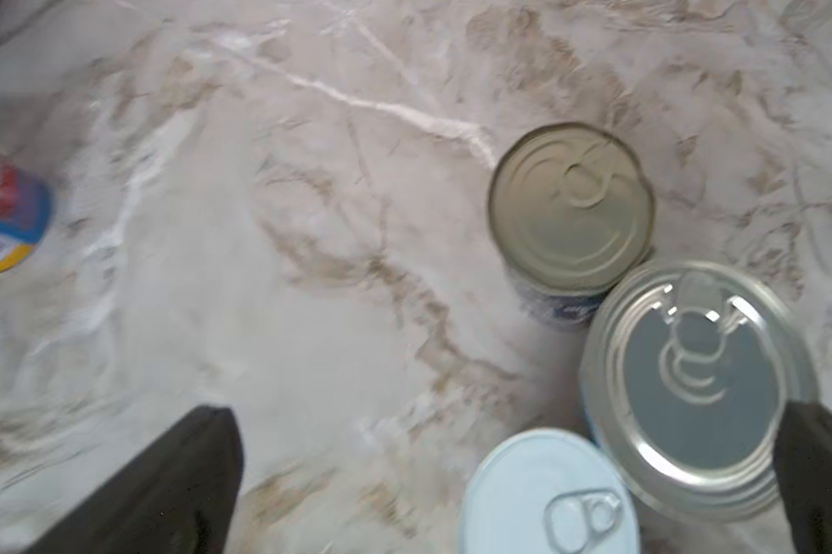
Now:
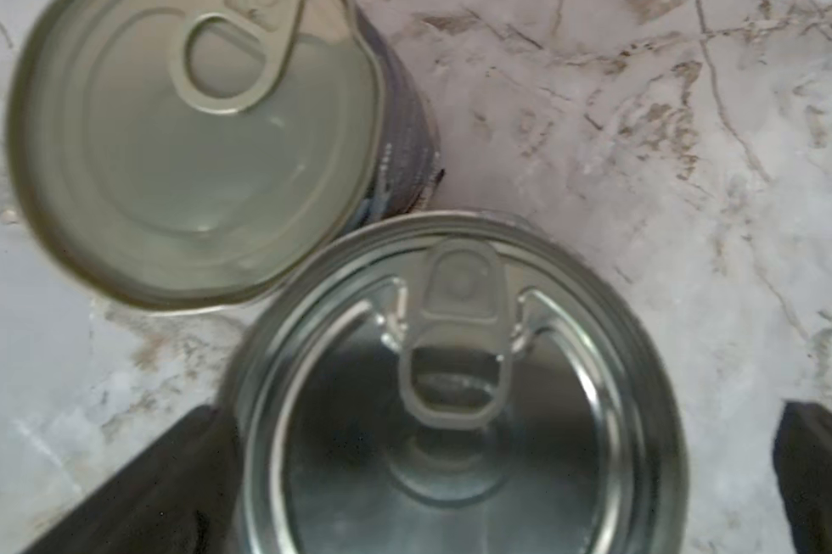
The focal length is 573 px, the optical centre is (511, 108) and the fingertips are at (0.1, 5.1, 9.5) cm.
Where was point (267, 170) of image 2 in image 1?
[597, 237]
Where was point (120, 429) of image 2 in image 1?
[421, 433]
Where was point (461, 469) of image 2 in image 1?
[703, 385]
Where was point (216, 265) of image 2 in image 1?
[578, 277]
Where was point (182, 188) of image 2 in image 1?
[562, 239]
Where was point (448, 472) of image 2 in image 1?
[699, 384]
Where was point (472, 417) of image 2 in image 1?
[709, 359]
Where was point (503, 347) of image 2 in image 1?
[722, 326]
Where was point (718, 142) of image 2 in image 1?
[817, 277]
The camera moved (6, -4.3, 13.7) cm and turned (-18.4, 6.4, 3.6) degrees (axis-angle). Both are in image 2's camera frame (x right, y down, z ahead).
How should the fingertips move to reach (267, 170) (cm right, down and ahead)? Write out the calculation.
Match in image 1: (597, 237)
Lens distortion: small
With the camera's turn undone = (597, 237) rotated by (18.4, -6.4, -3.6) degrees = (533, 47)
Shift in x = 533 - 267 = 266 px
Pixels from centre = 533 - 511 = 22 px
Depth = (focal length * move right - pixels from centre * move ahead) / shift = (573 * 6 - 22 * 13.7) / 266 = (3438 - 301.4) / 266 = 3136.6 / 266 = 11.8 cm
Right of the camera = (x - centre x) * depth / focal length = (267 - 511) * 11.8 / 573 = -5.0 cm
Down from the camera = (y - centre y) * depth / focal length = (170 - 108) * 11.8 / 573 = 1.3 cm
Offset = (right, down, depth) - fingertips = (-5.0, 1.3, 11.8) - (0.1, 5.1, 9.5) = (-5.1, -3.8, 2.3) cm
Would the fingertips close on that exact spot? no
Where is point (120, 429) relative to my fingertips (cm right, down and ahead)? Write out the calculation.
Match in image 1: (421, 433)
Lens distortion: small
With the camera's turn undone = (421, 433) rotated by (18.4, -6.4, -3.6) degrees = (381, 231)
Shift in x = 381 - 120 = 261 px
Pixels from centre = 381 - 511 = -130 px
Depth = (focal length * move right - pixels from centre * move ahead) / shift = (573 * 6 - (-130) * 13.7) / 261 = (3438 - (-1781)) / 261 = 5219 / 261 = 20.0 cm
Right of the camera: about -13.6 cm
Down from the camera: about 10.5 cm
Offset = (right, down, depth) - fingertips = (-13.6, 10.5, 20.0) - (0.1, 5.1, 9.5) = (-13.7, 5.4, 10.5) cm
Would the fingertips close on that exact spot? no
